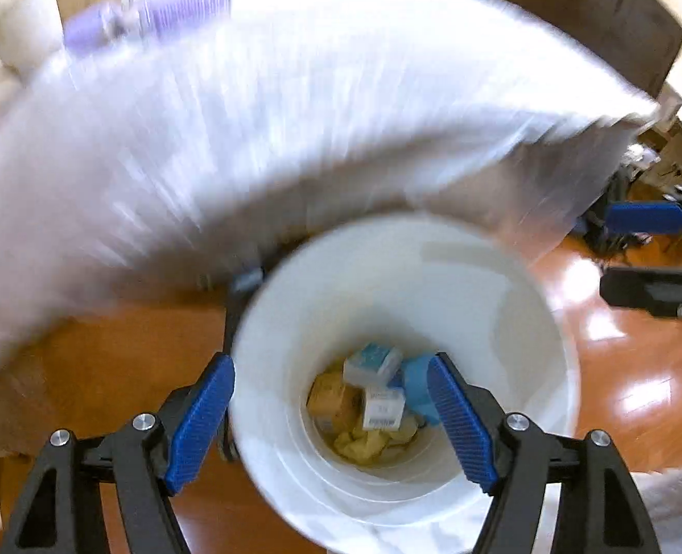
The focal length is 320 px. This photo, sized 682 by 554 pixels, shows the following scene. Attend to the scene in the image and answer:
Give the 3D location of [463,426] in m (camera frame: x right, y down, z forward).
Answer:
(0.038, 0.046, 0.087)

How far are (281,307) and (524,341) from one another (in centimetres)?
21.9

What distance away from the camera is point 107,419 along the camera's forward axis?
0.767 meters

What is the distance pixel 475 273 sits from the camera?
267 millimetres

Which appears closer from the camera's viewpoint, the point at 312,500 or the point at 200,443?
the point at 200,443

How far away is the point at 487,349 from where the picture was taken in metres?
0.286

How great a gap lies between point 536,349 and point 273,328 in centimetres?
23.2

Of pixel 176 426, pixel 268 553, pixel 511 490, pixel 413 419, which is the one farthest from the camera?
pixel 268 553

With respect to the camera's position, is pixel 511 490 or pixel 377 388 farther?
pixel 377 388

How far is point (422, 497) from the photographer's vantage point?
0.810ft

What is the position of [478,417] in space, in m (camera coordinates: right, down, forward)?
(0.041, 0.041, 0.081)

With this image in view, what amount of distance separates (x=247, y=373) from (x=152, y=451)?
0.167 meters

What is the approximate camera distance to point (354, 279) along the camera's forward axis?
0.957 feet

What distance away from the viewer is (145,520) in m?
0.040

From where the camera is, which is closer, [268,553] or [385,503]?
[385,503]

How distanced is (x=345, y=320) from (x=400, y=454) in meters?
0.196

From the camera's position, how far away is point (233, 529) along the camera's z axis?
53.1 cm

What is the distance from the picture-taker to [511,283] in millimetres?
252

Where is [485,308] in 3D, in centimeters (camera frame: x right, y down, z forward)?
(13.5, 2.9, 27.6)

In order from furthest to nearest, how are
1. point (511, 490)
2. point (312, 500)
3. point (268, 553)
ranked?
point (268, 553) → point (312, 500) → point (511, 490)

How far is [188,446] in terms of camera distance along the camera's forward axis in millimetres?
74

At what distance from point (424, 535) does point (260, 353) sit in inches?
7.94
